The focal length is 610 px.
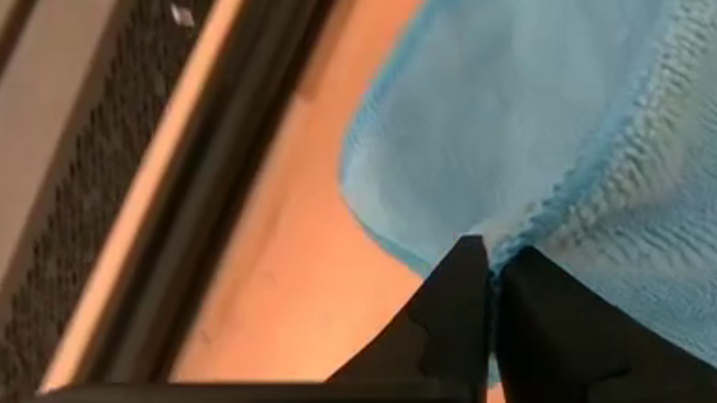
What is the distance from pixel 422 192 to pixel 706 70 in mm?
78

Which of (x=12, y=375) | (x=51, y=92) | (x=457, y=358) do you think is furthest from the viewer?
(x=51, y=92)

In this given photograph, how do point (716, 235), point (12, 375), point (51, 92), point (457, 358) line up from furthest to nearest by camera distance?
point (51, 92) > point (12, 375) > point (716, 235) > point (457, 358)

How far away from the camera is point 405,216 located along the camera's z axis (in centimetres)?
16.9

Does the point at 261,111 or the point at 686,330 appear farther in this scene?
the point at 261,111

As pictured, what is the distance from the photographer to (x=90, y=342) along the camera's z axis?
0.20 m

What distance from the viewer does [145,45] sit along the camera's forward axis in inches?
23.33

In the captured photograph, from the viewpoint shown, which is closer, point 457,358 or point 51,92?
point 457,358

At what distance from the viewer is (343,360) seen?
0.18 metres

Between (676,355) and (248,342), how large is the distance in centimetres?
15.5

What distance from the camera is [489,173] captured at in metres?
0.16

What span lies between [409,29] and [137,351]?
0.425 ft

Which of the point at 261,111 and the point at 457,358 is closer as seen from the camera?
the point at 457,358

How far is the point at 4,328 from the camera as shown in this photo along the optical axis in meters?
0.62

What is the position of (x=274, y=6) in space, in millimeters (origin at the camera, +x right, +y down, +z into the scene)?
(-26, -62, 193)

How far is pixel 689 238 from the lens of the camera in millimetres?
123

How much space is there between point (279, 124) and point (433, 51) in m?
0.06

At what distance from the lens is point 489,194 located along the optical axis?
0.16 meters

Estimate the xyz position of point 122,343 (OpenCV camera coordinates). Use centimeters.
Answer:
(-7.2, 4.4, 20.1)

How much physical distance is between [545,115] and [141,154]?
0.49 meters

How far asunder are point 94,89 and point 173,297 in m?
0.48

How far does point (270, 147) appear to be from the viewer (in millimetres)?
203

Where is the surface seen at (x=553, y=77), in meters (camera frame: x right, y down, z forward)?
(0.053, -0.033, 0.158)
